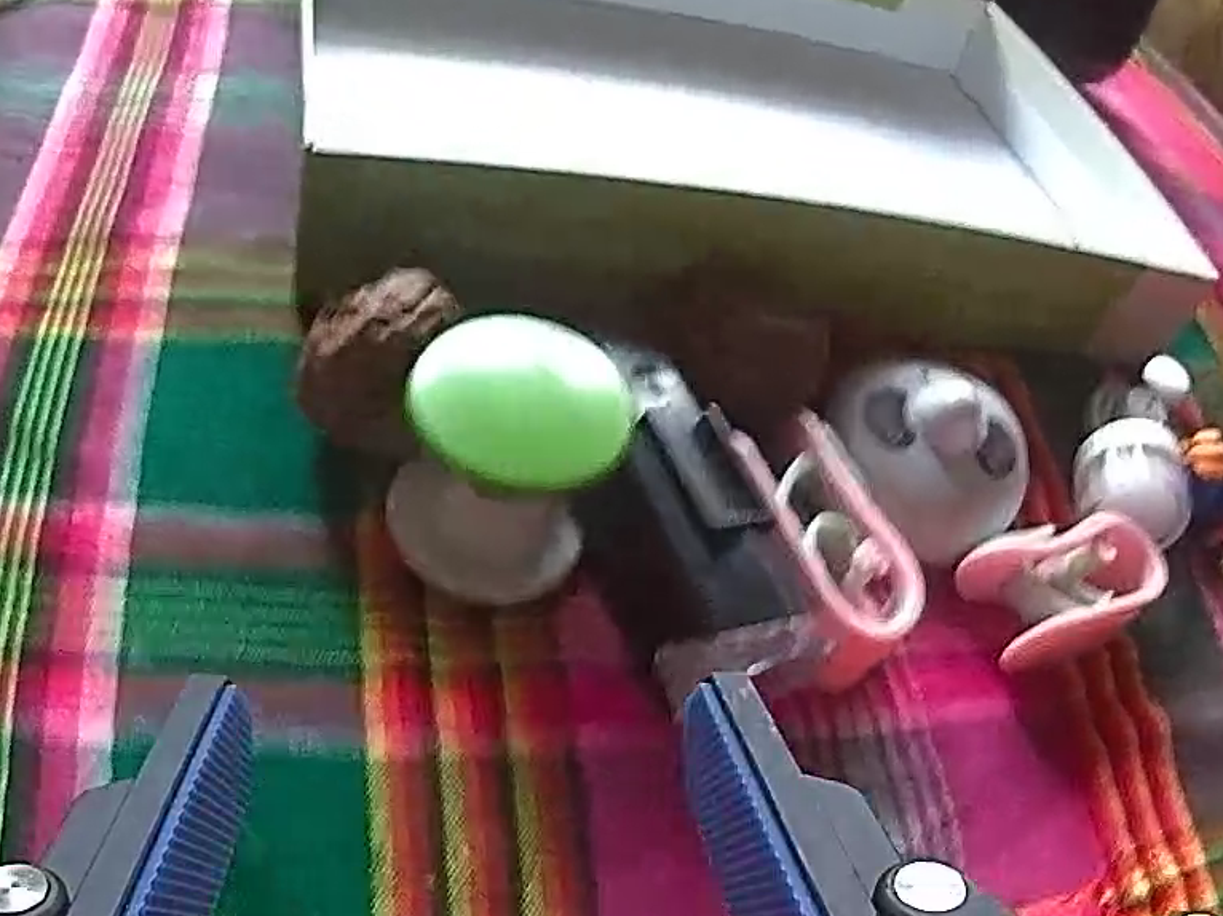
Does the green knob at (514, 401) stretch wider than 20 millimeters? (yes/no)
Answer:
Yes.
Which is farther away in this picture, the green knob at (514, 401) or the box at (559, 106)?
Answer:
That would be the box.
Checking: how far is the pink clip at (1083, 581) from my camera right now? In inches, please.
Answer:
Its depth is about 6.5 inches.
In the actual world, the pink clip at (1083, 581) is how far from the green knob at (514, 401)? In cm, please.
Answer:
Looks like 12.1 centimeters.
